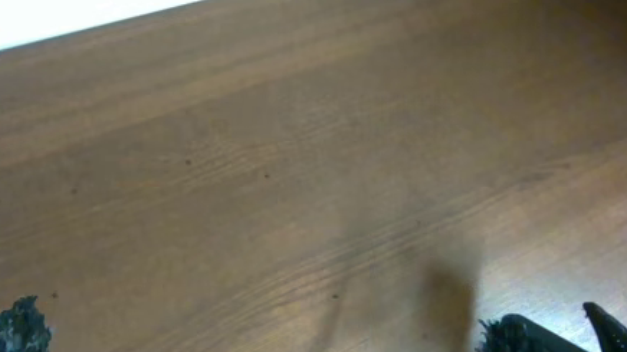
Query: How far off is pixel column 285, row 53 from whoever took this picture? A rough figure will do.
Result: ~25 in.
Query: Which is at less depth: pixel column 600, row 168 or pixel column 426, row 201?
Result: Pixel column 426, row 201.
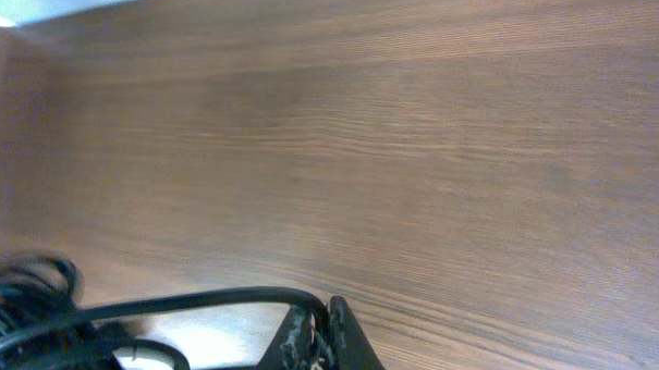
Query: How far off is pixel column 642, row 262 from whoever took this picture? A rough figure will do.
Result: ~11 in.
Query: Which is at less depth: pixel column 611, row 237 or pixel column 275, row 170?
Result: Pixel column 611, row 237.
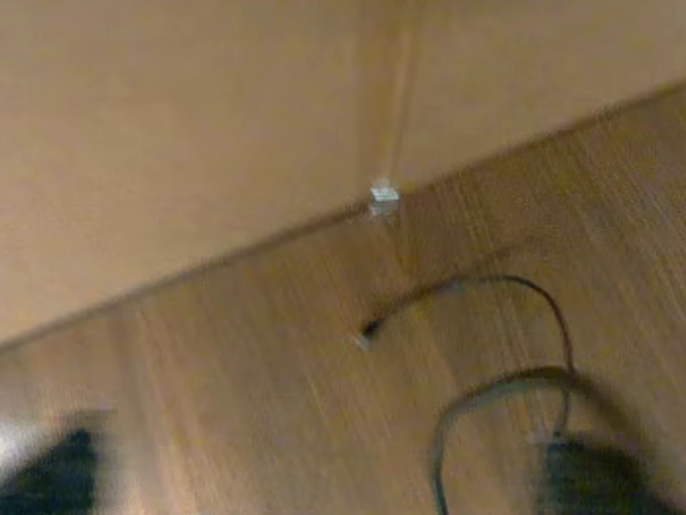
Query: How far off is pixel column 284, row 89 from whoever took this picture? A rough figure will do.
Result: ~12 in.
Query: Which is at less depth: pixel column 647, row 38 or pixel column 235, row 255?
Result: Pixel column 647, row 38.
